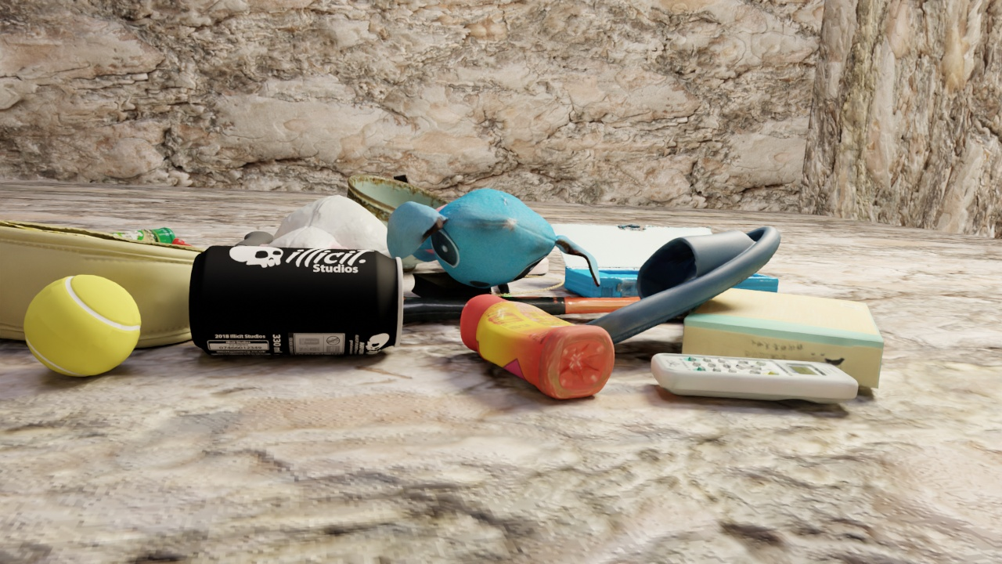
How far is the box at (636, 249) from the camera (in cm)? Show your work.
Edges: (564, 279), (777, 279)
Actual span: about 26.7 cm
Span in the image = 777 - 564 = 213 px
Focal length: about 720 px
Depth = focal length * actual span / span in the image = 720 * 26.7 / 213 = 90.3 cm
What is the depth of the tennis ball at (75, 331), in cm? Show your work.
Edges: (23, 326), (140, 326)
Actual span: about 7.6 cm
Span in the image = 140 - 23 = 117 px
Depth = focal length * actual span / span in the image = 720 * 7.6 / 117 = 46.8 cm
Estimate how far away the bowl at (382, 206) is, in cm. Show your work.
Edges: (353, 175), (434, 207)
Actual span: about 11.5 cm
Span in the image = sqrt((434 - 353)^2 + (207 - 175)^2) = 87 px
Depth = focal length * actual span / span in the image = 720 * 11.5 / 87 = 95.2 cm
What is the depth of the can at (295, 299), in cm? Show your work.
Edges: (188, 299), (402, 299)
Actual span: about 16.0 cm
Span in the image = 402 - 188 = 214 px
Depth = focal length * actual span / span in the image = 720 * 16.0 / 214 = 53.8 cm
